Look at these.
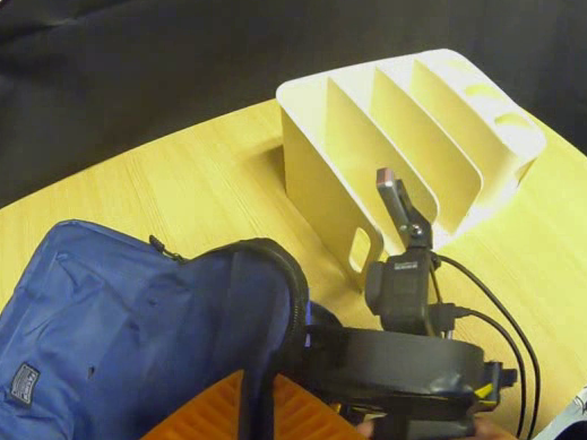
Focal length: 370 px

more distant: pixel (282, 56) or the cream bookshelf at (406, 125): pixel (282, 56)
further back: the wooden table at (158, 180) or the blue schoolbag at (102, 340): the wooden table
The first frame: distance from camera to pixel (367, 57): 699 mm
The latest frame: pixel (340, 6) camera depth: 528 mm
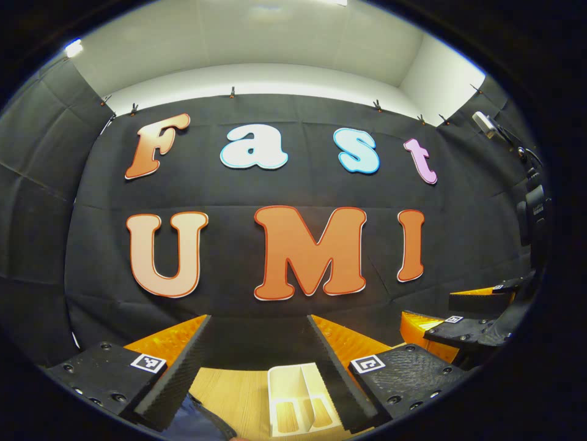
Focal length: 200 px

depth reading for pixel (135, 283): 468 mm
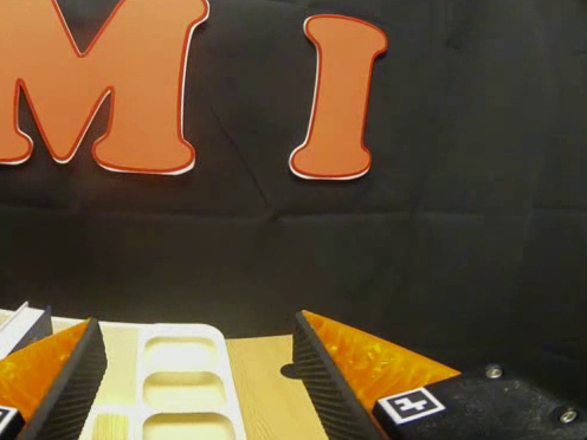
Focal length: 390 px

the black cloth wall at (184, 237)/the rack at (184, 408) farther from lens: the black cloth wall
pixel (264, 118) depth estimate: 522 mm
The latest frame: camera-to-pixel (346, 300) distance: 711 mm
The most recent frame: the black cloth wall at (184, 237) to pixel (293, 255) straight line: 183 mm
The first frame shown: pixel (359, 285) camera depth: 449 mm
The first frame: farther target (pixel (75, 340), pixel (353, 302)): pixel (353, 302)
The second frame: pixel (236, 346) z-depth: 512 mm
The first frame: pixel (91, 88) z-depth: 432 mm
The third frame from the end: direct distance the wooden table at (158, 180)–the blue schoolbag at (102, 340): 338 mm
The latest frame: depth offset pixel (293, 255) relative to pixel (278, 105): 110 mm
